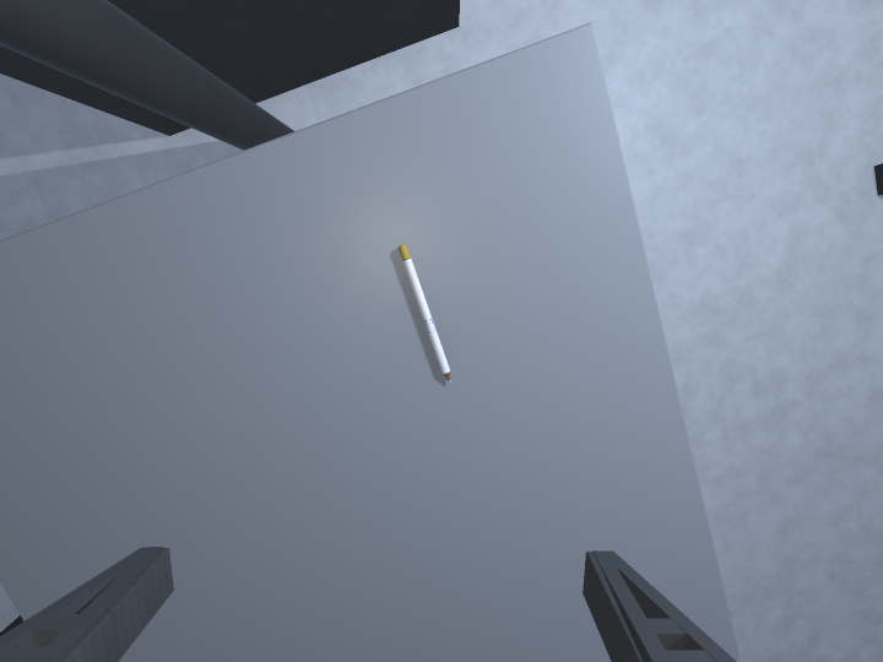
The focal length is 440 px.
Along its own axes, the gripper should go toward the pen by 0.3 centimetres right and 2.5 centimetres up.
Centering the claw on pixel x=348, y=623 means moving it 8.2 centimetres left and 31.5 centimetres down.
For the fingers to line up with pixel x=429, y=551, the hand should shift 0.5 centimetres right.
In the wrist camera view, aligning the jaws with pixel x=530, y=128 takes a move of 9.1 centimetres right and 17.7 centimetres up.
The approach depth from the fingertips to the pen is about 28.9 centimetres.
The approach depth from the fingertips to pixel x=530, y=128 is about 29.1 centimetres.
Only counting the approach direction, pixel x=348, y=623 is forward of the fingertip plane by 30.6 centimetres.
